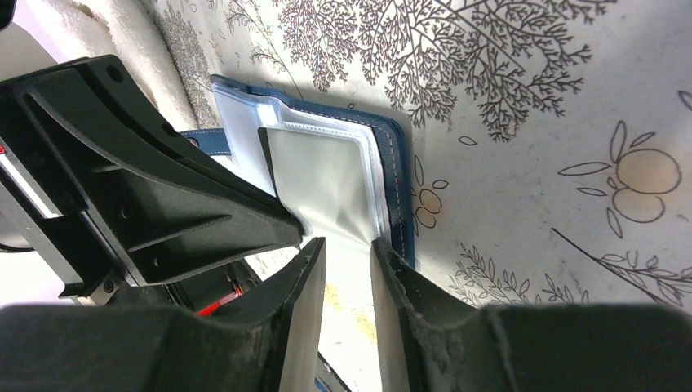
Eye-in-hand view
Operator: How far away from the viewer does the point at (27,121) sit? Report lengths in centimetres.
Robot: Approximately 13 cm.
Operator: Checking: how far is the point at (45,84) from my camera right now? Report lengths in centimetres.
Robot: It's 12 cm away.
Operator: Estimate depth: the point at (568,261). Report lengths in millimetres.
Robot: Close to 90 mm.
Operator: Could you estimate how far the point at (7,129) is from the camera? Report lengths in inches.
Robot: Looks like 5 in.
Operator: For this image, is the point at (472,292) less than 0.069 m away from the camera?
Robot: nope
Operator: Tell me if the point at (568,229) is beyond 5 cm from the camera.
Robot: yep
